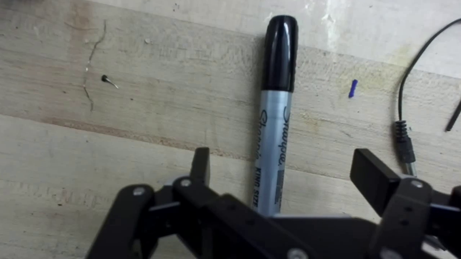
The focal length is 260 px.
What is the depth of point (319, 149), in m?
0.198
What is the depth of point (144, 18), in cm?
19.1
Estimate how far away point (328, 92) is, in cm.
19.8
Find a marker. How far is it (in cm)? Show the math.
Location: (281, 45)
Opposite edges: (259, 114), (289, 117)
Size in the image = sqrt((289 - 259)^2 + (117 - 114)^2) = 30 px
True size: about 2.0 cm
Distance = focal length * true size / size in the image = 260 * 2.0 / 30 = 17.3 cm
